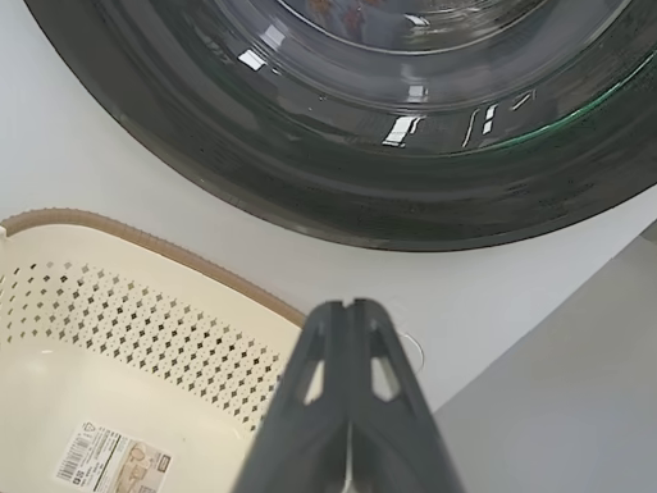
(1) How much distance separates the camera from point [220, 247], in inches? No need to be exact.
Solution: 20
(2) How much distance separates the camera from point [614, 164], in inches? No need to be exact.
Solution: 15
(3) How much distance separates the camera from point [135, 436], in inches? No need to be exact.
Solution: 20
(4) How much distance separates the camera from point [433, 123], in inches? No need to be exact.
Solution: 15
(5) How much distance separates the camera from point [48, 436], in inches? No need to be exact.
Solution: 19
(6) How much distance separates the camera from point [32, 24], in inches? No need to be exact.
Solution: 15
